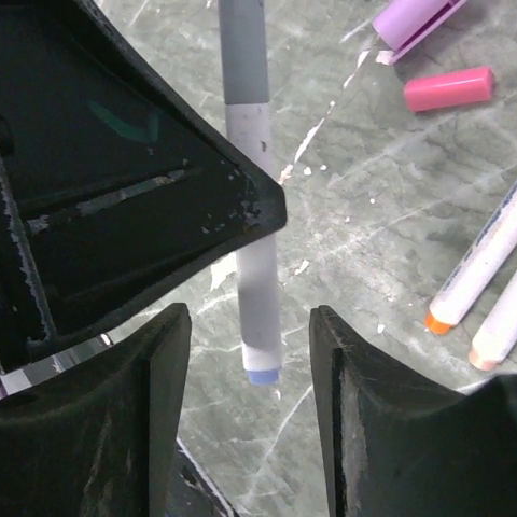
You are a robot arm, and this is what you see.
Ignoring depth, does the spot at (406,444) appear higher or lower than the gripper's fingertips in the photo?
Lower
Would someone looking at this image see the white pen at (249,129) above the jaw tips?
Yes
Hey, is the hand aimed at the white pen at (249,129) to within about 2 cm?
No
